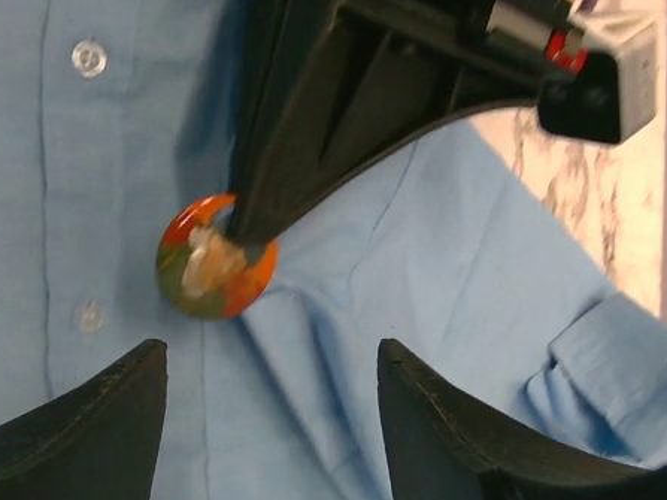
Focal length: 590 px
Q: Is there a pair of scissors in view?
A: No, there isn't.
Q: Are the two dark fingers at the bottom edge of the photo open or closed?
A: Open, with a wide gap
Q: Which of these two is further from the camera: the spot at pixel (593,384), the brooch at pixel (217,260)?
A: The spot at pixel (593,384).
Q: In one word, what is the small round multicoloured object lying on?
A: Shirt
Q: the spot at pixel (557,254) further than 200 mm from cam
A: Yes.
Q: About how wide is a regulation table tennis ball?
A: About 4 cm
